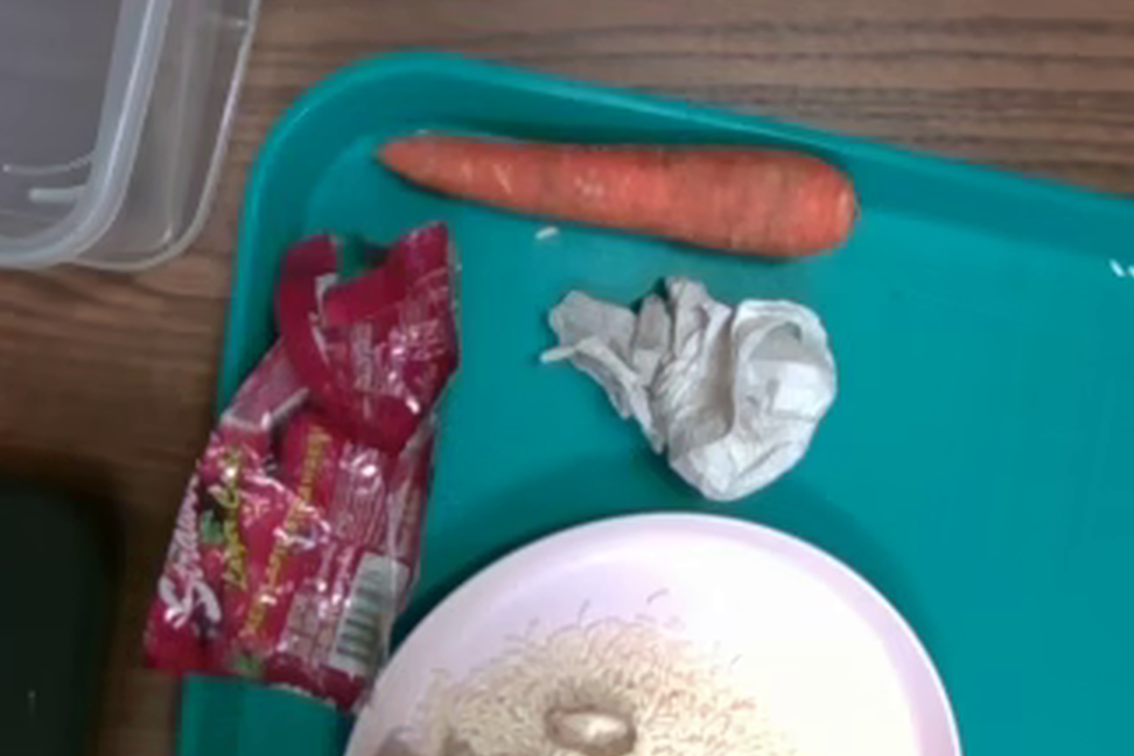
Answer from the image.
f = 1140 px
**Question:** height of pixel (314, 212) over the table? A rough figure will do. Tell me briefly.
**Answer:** Pixel (314, 212) is 0.00 m above the table.

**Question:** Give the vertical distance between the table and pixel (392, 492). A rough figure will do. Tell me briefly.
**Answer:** Measured up from the table, pixel (392, 492) is at 0.02 m.

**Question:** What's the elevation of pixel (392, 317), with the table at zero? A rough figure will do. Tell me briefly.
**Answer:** Pixel (392, 317) is 0.03 m above the table.

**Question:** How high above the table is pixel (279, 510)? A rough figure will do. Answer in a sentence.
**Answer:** Relative to the table, the height of pixel (279, 510) is 0.02 m.

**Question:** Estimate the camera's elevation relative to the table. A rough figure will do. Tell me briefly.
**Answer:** The lens's height over the table is 0.33 m.

